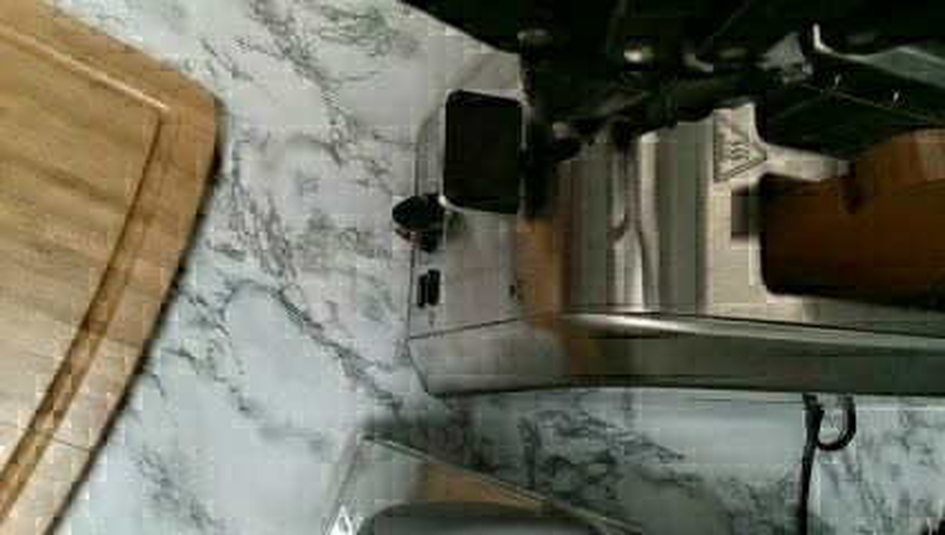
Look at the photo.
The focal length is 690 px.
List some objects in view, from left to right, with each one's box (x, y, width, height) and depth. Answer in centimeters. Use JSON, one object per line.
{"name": "wooden cutting board", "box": [0, 0, 216, 533], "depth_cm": 30.2}
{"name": "clear plastic tray", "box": [323, 437, 319, 98], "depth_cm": 27.6}
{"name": "silver toaster", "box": [399, 51, 546, 344], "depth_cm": 21.0}

